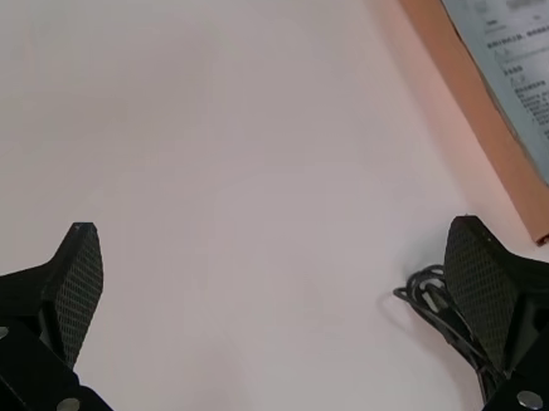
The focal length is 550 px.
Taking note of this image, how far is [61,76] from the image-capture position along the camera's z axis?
1.214ft

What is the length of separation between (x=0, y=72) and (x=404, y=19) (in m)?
0.294

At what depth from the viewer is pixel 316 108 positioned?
38.5 cm

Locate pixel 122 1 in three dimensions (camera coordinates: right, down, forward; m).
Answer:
(-0.112, -0.150, 0.396)

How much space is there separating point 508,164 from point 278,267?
16.2 centimetres

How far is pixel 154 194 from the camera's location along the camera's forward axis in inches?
13.79

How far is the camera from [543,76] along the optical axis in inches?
16.31

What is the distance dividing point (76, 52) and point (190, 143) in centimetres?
10.8

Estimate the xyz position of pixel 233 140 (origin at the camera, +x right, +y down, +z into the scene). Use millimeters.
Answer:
(-28, -44, 370)

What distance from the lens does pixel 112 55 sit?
38.0 centimetres

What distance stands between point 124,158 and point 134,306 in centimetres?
9.7

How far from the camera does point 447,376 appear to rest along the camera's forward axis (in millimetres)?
331

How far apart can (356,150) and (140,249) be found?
0.159 metres

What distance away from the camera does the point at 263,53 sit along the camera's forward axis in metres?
0.395

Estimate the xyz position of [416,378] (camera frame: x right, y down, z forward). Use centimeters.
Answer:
(8.3, 10.3, 32.9)

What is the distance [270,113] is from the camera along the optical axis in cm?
38.0

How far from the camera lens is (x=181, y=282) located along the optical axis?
33.5cm

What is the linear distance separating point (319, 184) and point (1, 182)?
20.6 cm
